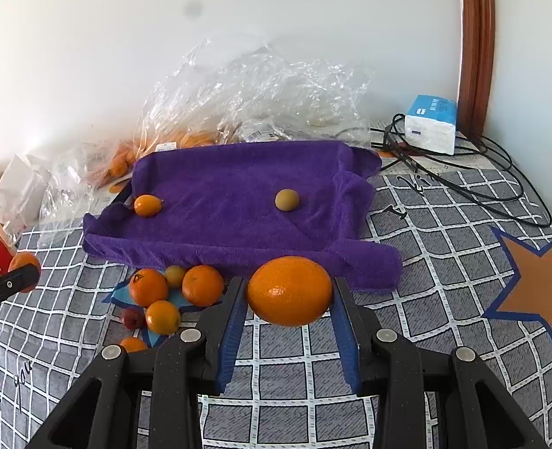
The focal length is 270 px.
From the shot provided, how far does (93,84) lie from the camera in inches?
17.43

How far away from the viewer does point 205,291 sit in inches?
9.30

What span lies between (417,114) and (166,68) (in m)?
0.476

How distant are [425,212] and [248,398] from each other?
27.2 centimetres

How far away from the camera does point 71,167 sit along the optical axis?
411 mm

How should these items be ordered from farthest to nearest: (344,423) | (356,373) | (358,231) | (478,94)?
(478,94) → (358,231) → (344,423) → (356,373)

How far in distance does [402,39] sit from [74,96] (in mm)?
735

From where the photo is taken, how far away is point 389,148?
1.318 ft

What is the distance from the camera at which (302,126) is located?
1.387 ft

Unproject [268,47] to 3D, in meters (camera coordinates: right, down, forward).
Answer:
(-0.017, -0.323, 0.416)

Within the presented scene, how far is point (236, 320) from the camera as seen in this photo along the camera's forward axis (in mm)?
92

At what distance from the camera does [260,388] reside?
0.608ft

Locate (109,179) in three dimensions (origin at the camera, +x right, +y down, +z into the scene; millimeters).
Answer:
(-344, -90, 473)

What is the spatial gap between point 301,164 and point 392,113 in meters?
0.280

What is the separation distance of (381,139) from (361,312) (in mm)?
409

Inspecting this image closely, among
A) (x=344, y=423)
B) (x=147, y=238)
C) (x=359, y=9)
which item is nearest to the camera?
(x=344, y=423)

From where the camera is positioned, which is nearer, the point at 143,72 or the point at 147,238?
the point at 147,238

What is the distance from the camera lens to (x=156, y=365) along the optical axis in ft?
0.209

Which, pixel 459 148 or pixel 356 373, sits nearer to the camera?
pixel 356 373

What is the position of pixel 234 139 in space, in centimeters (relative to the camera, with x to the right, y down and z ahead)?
(-6.7, -13.6, 41.6)

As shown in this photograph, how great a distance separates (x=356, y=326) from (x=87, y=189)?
0.494 m

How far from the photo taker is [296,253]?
0.233 m

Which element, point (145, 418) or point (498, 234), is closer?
point (145, 418)
